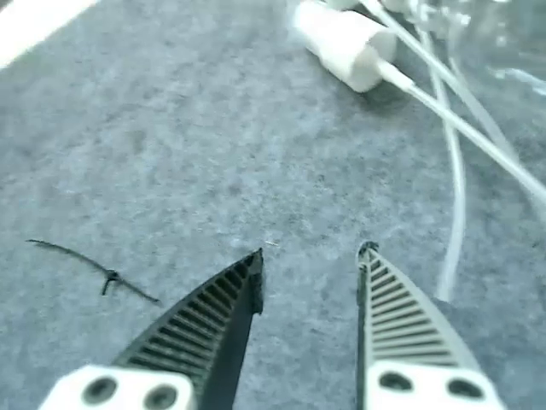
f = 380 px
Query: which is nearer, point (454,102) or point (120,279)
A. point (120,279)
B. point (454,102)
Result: B. point (454,102)
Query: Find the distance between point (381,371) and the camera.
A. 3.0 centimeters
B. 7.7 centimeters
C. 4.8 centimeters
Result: B. 7.7 centimeters
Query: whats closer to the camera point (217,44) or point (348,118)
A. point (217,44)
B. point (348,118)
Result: B. point (348,118)
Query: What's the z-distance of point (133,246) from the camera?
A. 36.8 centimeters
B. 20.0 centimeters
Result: B. 20.0 centimeters
